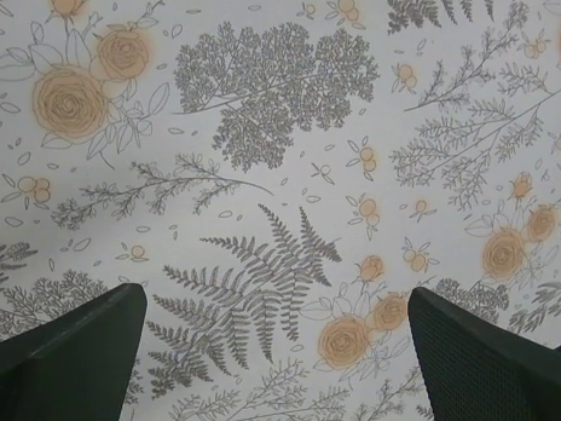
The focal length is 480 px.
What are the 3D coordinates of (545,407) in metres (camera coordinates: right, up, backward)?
(0.041, -0.030, -0.071)

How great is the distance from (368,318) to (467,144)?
0.146 meters

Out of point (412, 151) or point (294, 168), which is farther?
point (412, 151)

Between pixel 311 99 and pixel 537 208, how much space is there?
0.209 metres

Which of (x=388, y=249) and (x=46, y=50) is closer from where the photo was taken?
(x=46, y=50)

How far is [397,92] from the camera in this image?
32.5 cm

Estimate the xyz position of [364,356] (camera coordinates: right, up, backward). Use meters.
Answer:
(0.063, -0.108, -0.347)

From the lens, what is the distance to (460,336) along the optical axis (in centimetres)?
10.5

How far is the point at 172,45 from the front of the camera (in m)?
0.279

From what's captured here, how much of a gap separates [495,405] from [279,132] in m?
0.237

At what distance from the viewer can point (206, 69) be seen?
286 mm

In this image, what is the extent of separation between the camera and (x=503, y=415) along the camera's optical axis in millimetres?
85

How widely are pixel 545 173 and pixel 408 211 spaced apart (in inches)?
4.93

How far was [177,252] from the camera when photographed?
296mm

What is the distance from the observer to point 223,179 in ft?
0.978

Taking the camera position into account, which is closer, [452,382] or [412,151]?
[452,382]

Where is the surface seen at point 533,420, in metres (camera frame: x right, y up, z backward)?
(0.041, -0.034, -0.075)

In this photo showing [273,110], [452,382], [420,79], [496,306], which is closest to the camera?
[452,382]

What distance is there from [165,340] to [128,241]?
0.226 ft

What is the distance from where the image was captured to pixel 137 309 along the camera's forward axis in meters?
0.147

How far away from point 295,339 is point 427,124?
17.7 cm

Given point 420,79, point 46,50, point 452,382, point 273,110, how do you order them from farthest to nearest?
point 420,79, point 273,110, point 46,50, point 452,382

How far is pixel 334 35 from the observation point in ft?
1.006
